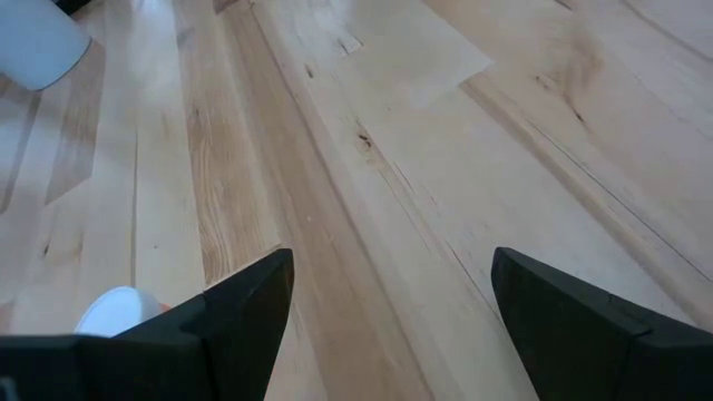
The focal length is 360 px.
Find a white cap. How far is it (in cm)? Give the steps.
Pixel: (127, 305)
Edges: (75, 331), (150, 294)
Size in the image = √((150 − 75)² + (331 − 294)²) = 84 px
Physical size ≈ 2.4 cm
Depth = focal length × physical size ÷ size in the image = 360 × 2.4 ÷ 84 = 10.3 cm
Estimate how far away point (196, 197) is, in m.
0.211
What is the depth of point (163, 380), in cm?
4.9
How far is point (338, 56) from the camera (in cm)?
22.6
